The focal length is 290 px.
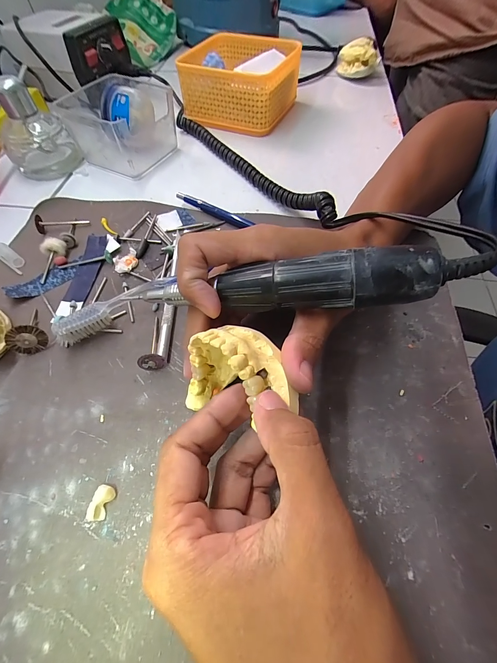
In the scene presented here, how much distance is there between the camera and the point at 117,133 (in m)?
0.339

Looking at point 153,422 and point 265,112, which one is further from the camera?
point 265,112

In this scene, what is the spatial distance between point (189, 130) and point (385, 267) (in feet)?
1.229

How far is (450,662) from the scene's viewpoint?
0.128 meters

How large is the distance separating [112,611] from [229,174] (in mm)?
379

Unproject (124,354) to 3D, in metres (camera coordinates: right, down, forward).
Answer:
(-0.091, 0.017, 0.213)

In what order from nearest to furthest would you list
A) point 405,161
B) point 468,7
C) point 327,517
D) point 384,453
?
point 327,517
point 384,453
point 405,161
point 468,7

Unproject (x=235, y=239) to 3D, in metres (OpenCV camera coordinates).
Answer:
(-0.007, -0.049, 0.155)

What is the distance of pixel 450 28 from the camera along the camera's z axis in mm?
448

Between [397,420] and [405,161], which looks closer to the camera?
[397,420]

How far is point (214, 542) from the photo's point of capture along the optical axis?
3.97 inches

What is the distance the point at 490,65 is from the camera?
0.446m

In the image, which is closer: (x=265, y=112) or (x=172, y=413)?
(x=172, y=413)

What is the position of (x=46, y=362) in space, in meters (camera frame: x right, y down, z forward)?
(-0.146, 0.022, 0.210)

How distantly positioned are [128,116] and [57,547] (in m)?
0.403

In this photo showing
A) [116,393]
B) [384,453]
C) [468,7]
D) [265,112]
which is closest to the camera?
[384,453]

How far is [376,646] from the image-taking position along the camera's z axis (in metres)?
0.077

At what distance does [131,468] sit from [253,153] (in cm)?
36.4

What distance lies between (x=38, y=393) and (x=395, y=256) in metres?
0.232

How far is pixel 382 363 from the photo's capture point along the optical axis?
0.673ft

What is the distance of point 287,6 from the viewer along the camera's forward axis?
686mm

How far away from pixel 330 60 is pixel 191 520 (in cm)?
73.7

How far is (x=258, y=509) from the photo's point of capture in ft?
0.480
